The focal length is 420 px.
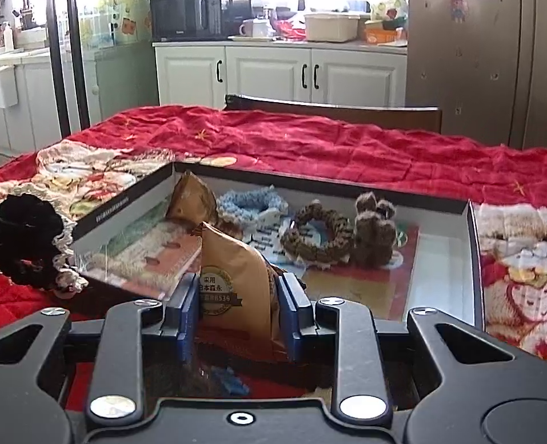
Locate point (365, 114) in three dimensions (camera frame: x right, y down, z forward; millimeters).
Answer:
(188, -214, 828)

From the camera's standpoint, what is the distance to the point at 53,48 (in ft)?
5.510

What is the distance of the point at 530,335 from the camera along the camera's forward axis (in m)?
0.261

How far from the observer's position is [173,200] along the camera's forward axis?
392 mm

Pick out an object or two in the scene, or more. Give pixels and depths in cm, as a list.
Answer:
- blue scrunchie (251,202): 42.6 cm
- tan pyramid-shaped packet (237,278): 14.1 cm
- brown scrunchie (317,232): 37.1 cm

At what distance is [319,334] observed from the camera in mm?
99

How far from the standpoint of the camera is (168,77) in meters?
2.184

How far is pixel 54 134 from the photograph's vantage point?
246.2cm

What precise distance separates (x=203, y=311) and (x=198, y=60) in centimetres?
212.8

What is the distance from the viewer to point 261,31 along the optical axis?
1976 mm

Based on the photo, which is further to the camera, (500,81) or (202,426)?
(500,81)

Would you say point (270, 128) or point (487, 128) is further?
point (487, 128)

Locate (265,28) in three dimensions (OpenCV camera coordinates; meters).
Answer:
(-0.029, -0.954, 1.961)

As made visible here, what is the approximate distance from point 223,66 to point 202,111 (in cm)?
139.3

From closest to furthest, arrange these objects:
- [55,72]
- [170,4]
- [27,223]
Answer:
[27,223]
[55,72]
[170,4]

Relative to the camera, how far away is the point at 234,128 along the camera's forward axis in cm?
67.8

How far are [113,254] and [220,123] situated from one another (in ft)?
1.345

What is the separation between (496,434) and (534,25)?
1.489 m
